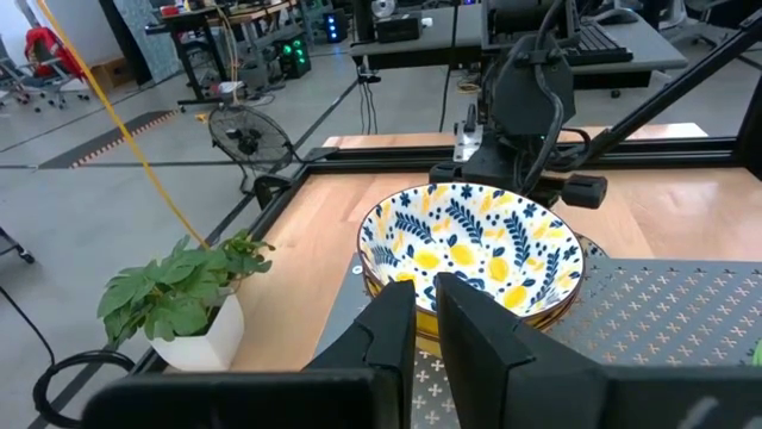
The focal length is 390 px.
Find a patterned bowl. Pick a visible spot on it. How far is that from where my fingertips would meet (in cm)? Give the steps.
Where the fingertips would meet: pixel (419, 285), depth ≈ 11.0 cm
Patterned bowl: pixel (469, 230), depth ≈ 24.2 cm
Ahead = object depth − fingertip depth = 24.2 − 11.0 = 13.2 cm
Right of the fingertips ≈ 4.4 cm
Down from the fingertips ≈ -1.1 cm
Total distance = √(ahead² + right² + down²) = √(13.2² + 4.4² + (-1.1)²) = 14.0 cm
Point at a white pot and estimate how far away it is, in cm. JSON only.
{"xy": [205, 352], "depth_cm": 37.6}
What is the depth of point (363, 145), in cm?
82.5
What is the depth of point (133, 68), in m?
4.907
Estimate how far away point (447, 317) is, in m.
0.090
